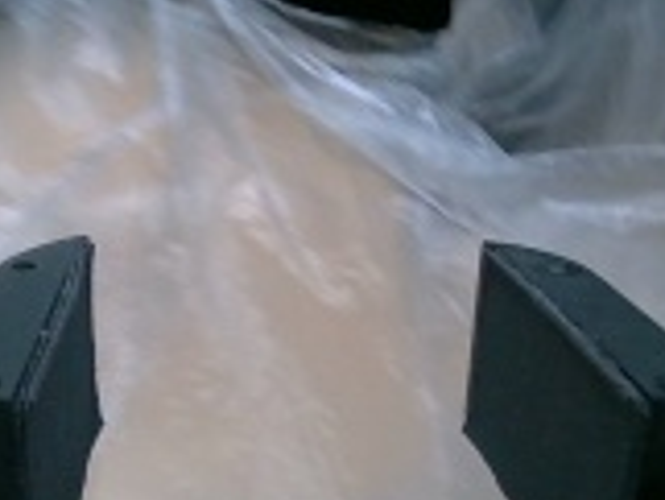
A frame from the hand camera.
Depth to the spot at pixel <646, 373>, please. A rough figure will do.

approx. 80 mm

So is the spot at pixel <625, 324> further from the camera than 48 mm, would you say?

yes

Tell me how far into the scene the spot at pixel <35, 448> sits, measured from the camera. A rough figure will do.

approx. 73 mm

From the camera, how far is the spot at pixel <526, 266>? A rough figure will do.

approx. 107 mm

